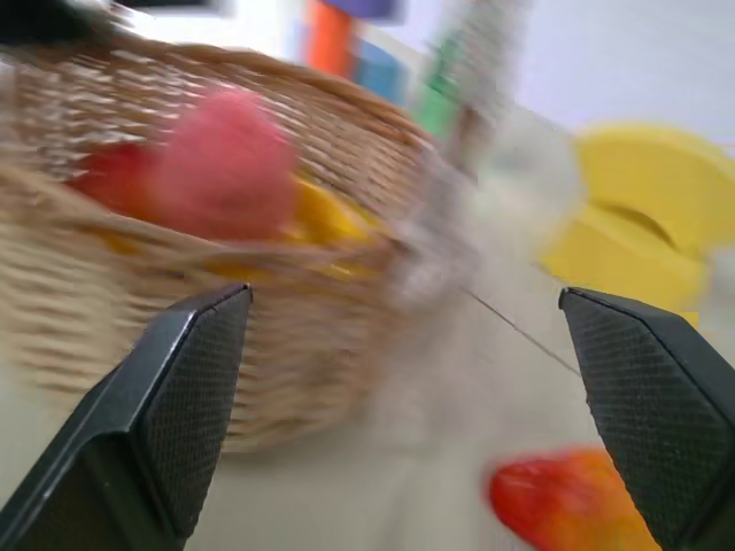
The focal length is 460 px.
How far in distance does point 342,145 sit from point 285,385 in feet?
0.574

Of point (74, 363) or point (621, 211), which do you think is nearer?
point (74, 363)

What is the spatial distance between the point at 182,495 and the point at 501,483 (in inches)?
6.09

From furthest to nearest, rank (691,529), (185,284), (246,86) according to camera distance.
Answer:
(246,86)
(185,284)
(691,529)

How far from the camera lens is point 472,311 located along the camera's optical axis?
0.290 m

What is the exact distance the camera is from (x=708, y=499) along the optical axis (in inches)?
2.35

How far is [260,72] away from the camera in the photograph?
0.258 meters

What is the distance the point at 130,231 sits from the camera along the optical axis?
0.360 ft

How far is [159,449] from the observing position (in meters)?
0.060

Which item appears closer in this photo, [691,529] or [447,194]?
[691,529]

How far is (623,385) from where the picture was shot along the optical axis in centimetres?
7.8

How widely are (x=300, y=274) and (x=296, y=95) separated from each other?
7.24 inches

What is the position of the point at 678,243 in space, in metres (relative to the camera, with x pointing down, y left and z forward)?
(-0.021, -0.219, 0.309)

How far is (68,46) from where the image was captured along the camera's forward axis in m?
0.202

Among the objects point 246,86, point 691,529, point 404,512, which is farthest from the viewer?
point 246,86

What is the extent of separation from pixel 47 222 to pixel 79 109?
13.3 centimetres

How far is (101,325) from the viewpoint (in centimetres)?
12.9

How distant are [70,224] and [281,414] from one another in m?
0.090

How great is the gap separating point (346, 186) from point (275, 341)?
168mm

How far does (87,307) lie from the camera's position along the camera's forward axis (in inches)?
4.96

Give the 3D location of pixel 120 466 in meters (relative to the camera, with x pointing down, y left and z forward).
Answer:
(0.024, 0.030, 0.057)

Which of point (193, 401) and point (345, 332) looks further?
point (345, 332)

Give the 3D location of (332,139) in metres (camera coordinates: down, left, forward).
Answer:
(-0.084, 0.018, 0.282)
